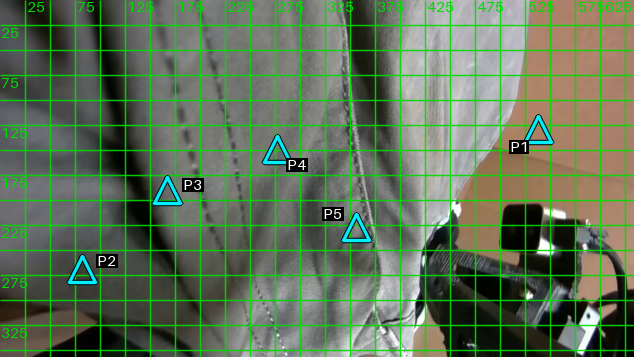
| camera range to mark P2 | 0.062 m |
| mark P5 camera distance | 0.105 m |
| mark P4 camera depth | 0.082 m |
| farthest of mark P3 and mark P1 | mark P1 |
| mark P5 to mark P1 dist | 0.846 m |
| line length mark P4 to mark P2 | 0.048 m |
